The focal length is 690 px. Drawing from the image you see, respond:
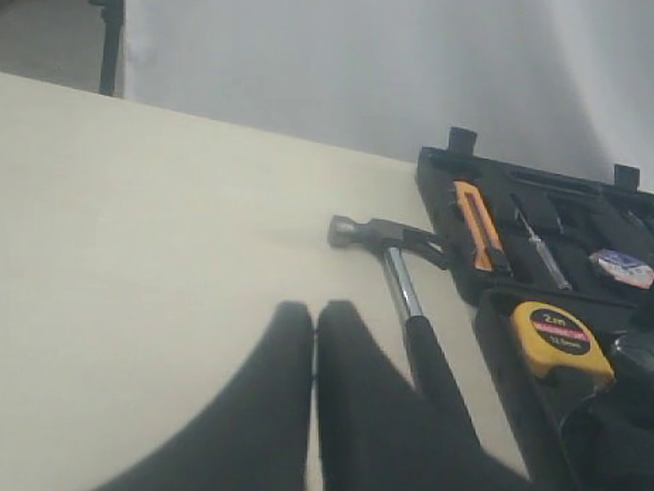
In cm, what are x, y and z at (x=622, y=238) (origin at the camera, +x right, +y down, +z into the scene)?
(22.7, -0.6, 54.4)

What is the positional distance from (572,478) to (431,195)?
27.4 cm

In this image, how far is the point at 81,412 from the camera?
1.027 ft

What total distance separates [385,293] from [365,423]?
365 millimetres

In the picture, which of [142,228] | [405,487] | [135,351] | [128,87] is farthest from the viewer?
[128,87]

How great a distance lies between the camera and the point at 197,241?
1.426ft

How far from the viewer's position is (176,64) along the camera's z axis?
699 millimetres

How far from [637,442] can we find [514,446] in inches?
2.21

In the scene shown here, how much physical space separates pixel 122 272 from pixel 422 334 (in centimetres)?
17.2

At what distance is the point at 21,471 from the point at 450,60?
52.9 cm

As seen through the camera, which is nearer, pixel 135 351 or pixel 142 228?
pixel 135 351

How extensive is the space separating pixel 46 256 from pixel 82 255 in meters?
0.02

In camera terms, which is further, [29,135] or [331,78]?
[331,78]

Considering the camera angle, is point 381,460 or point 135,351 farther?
point 135,351

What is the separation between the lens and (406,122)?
70.8cm

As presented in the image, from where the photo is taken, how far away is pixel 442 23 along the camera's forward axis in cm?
65.6

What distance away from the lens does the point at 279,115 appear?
2.357 feet

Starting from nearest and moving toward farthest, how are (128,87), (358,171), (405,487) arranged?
(405,487) < (358,171) < (128,87)

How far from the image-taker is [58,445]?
11.71 inches

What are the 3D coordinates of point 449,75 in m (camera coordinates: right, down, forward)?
(0.121, -0.168, 0.677)

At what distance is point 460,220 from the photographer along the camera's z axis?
1.676 feet

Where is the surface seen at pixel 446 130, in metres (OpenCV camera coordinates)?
(0.122, -0.117, 0.705)

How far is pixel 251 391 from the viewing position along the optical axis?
0.279 ft
